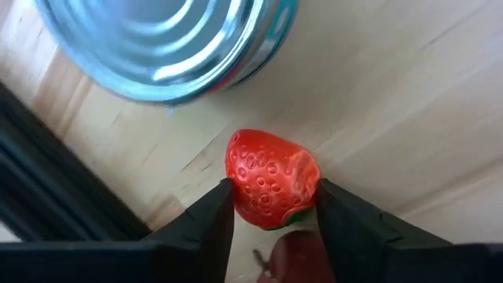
Current distance from fingertips to the strawberry at pixel (271, 189)?
A: 82mm B: 24mm C: 13mm D: 44mm
C
